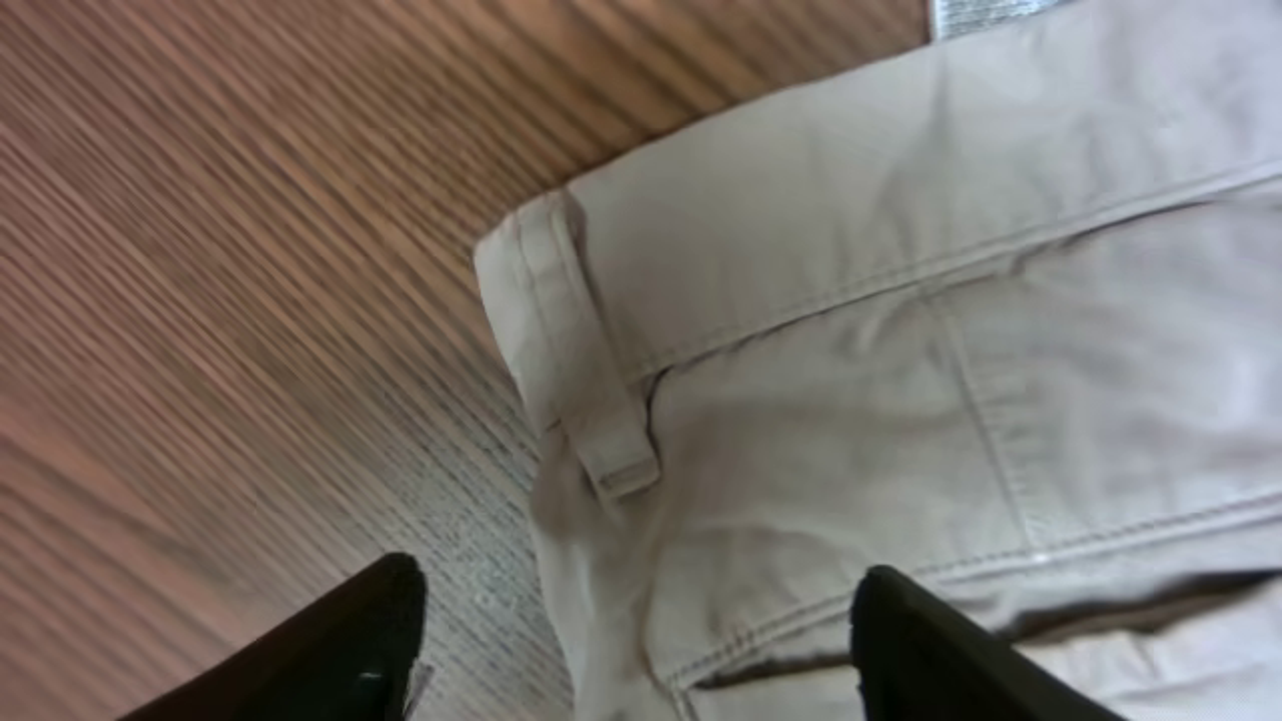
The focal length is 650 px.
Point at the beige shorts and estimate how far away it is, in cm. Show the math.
Position in the image: (888, 319)
Opposite edges: (842, 76), (1012, 631)
Apparent size = sqrt((1012 - 842)^2 + (631 - 76)^2) = 580 px
Real size ≈ 11.5 cm
Depth = focal length * real size / apparent size = 650 * 11.5 / 580 = 12.9 cm
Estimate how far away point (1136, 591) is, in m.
0.128
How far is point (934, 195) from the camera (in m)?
0.124
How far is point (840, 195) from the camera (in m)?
0.126
